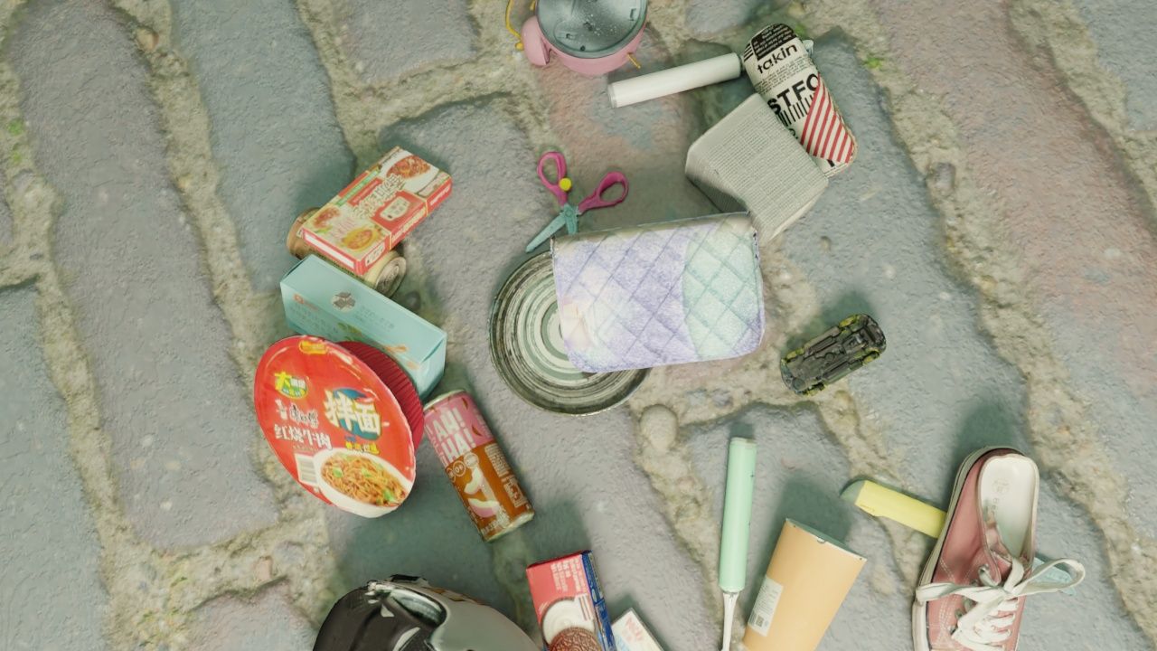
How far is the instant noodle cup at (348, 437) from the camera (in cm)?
80.6
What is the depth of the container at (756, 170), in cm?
82.4
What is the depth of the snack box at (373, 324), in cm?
84.0
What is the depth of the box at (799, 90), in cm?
85.1
